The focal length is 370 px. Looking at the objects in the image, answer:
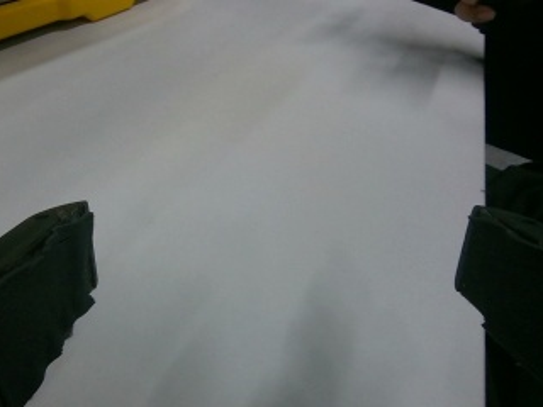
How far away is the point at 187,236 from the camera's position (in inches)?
6.61

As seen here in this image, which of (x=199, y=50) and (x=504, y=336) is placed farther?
(x=199, y=50)

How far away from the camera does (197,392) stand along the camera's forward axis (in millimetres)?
124

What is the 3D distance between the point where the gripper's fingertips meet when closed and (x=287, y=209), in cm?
8.2

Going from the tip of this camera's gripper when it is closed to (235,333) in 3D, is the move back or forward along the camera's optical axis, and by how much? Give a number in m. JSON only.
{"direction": "forward", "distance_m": 0.028}

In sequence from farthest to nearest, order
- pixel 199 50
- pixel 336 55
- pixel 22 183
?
pixel 336 55 → pixel 199 50 → pixel 22 183

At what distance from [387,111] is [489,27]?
220 mm

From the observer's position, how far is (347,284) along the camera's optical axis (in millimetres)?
171

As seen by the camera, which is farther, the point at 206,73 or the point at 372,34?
the point at 372,34

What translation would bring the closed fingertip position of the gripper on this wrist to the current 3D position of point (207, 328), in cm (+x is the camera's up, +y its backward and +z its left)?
(-4.1, -2.6, 2.5)

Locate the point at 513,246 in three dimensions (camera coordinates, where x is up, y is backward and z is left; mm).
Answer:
(-9, -76, -48)

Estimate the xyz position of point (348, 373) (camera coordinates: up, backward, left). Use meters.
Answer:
(-0.065, -0.142, -0.029)

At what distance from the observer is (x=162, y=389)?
12.1cm

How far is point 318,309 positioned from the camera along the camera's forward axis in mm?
158

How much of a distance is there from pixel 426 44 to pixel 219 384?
16.90 inches

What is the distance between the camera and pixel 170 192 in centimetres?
18.4

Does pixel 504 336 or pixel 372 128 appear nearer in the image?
pixel 504 336

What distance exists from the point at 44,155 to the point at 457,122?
29.8cm

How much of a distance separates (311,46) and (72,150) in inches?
9.98

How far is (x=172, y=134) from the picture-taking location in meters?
0.22

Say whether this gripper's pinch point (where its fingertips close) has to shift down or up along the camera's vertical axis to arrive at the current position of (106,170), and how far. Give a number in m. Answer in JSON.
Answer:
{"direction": "up", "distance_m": 0.025}

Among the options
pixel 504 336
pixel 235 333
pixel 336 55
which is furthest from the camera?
pixel 336 55

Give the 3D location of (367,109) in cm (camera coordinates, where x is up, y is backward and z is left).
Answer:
(7.3, -29.2, -7.3)

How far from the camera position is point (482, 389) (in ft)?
0.50

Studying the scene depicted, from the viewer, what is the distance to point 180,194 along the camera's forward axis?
0.18m
